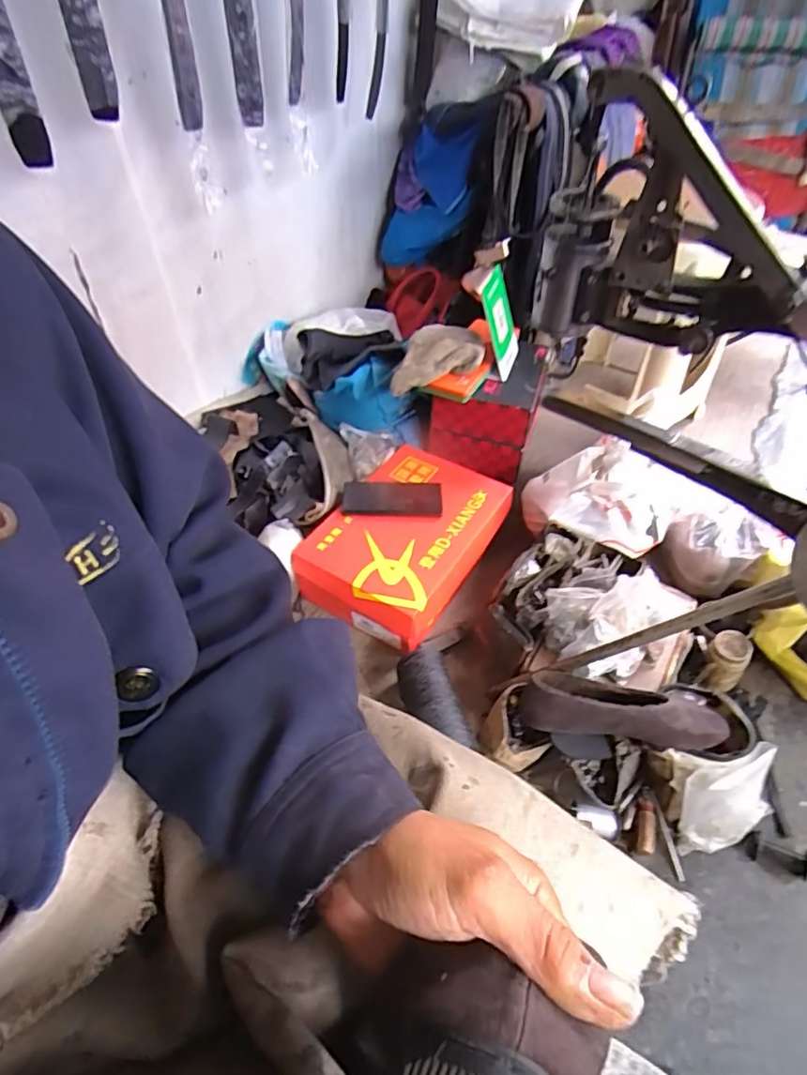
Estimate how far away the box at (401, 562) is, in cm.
92.6
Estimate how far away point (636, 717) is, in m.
0.658
